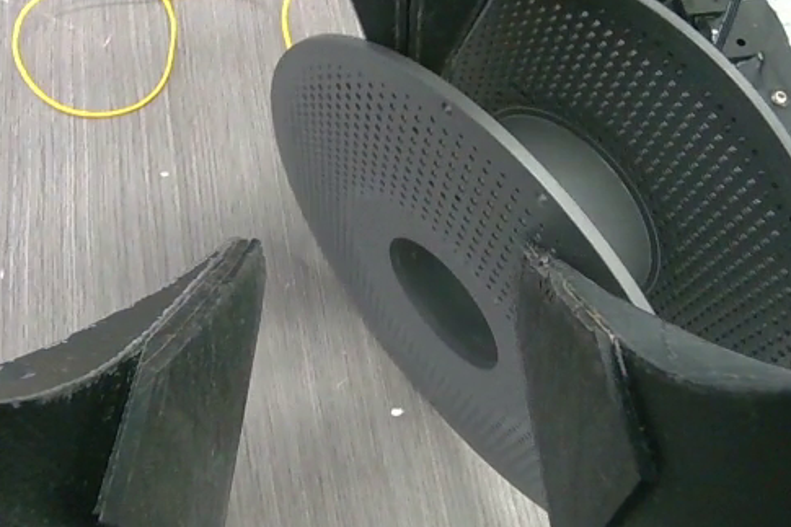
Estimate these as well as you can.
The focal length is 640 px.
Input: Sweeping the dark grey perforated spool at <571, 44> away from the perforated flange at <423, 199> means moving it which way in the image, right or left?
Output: right
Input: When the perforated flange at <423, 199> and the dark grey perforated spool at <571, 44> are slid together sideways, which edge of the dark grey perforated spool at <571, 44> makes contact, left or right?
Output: left
